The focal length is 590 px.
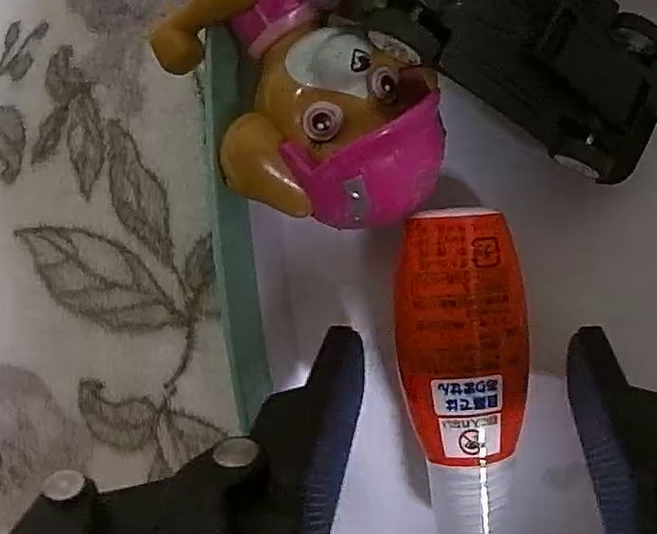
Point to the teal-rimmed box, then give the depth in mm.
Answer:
(230, 150), 110 mm

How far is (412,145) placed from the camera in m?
0.10

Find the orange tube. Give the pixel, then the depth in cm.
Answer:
(463, 329), 11.2 cm

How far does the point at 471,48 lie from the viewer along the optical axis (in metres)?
0.09

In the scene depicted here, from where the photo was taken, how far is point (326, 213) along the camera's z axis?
0.11m

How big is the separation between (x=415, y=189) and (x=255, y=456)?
0.180ft

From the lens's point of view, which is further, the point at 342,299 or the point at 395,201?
the point at 342,299

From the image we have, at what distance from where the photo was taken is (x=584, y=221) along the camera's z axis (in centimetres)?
12.4

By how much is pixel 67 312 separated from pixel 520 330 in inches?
4.90

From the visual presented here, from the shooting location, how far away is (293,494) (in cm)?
8.1

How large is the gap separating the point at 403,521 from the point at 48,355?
11.1 cm

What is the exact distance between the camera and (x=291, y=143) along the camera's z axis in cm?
10.6

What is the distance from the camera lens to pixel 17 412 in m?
0.17

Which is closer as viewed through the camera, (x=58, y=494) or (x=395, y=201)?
(x=58, y=494)

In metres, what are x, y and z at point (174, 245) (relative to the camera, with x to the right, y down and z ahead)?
(-0.041, -0.005, 0.152)

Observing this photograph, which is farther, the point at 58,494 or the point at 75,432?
the point at 75,432

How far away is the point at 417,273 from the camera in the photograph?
0.12 m

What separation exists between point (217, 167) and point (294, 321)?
1.74 inches

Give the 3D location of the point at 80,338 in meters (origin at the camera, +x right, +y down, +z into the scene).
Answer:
(-0.073, 0.022, 0.160)
